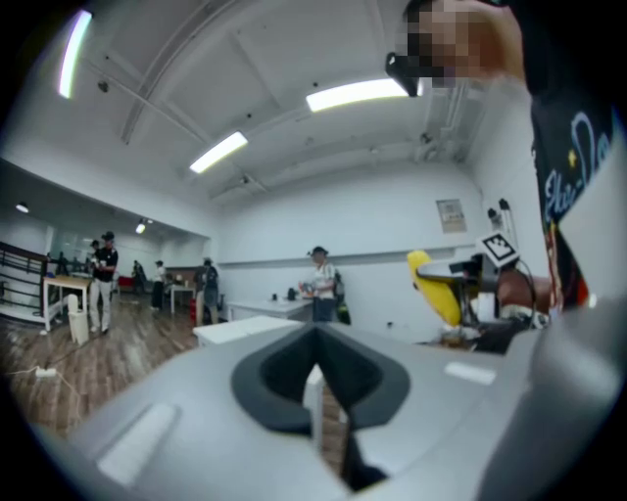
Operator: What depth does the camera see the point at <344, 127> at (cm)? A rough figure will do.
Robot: 194
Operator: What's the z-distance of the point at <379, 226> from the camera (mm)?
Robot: 2233
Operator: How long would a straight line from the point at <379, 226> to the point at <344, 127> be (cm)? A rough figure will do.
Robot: 170
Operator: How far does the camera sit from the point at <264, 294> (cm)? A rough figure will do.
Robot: 287
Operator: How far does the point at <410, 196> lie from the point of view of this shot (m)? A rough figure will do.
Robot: 2.12
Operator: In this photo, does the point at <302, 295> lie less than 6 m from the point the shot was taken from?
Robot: yes
